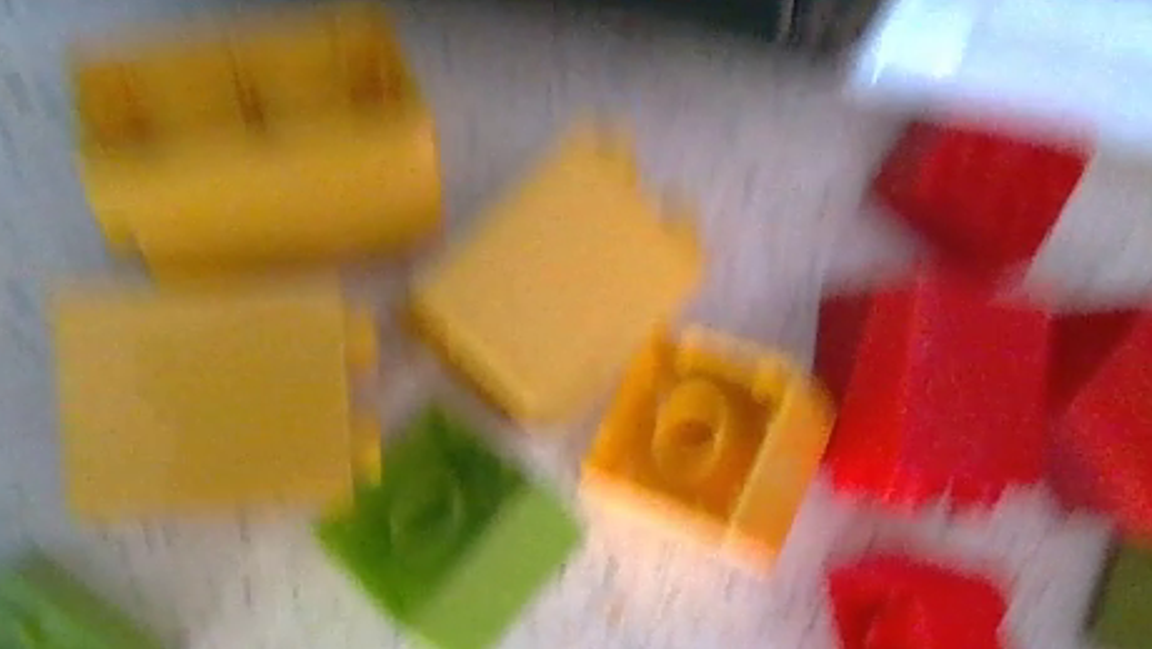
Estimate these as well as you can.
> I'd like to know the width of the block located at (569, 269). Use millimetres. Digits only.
40
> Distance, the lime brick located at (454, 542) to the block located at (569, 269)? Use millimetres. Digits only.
45
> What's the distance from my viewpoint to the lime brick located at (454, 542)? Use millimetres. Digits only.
149
